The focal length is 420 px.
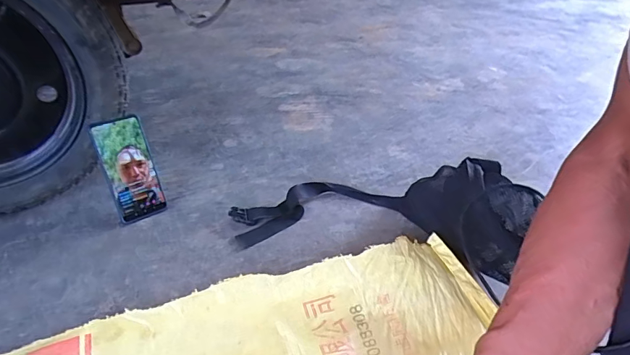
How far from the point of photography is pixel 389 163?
0.929m

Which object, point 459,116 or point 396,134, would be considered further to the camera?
point 459,116

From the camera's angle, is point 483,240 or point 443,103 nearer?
point 483,240

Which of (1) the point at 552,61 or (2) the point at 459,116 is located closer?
(2) the point at 459,116

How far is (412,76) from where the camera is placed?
1.386 metres

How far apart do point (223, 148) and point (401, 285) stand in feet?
1.688

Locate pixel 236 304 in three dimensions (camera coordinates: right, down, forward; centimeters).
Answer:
(-10.8, 17.5, 57.7)

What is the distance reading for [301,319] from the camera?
575 mm

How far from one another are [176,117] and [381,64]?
0.738m

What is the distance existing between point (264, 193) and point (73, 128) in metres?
0.339

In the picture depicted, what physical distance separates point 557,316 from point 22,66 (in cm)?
73.5

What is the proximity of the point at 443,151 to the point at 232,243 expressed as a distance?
0.562 m

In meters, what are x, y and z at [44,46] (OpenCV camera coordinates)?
(-0.392, -0.191, 0.607)

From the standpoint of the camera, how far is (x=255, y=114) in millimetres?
1083

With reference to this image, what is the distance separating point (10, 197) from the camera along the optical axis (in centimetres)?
69.4

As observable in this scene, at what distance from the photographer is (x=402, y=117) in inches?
44.19

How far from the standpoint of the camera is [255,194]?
79.9cm

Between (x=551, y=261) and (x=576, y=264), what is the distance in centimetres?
1.7

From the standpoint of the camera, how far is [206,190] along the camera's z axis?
0.808 meters

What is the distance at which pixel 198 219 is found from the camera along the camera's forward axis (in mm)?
734

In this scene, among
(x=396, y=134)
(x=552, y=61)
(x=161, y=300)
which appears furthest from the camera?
(x=552, y=61)

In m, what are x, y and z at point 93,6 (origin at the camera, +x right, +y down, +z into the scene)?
(-0.323, -0.249, 0.608)

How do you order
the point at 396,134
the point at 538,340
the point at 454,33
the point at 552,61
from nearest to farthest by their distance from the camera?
the point at 538,340
the point at 396,134
the point at 552,61
the point at 454,33
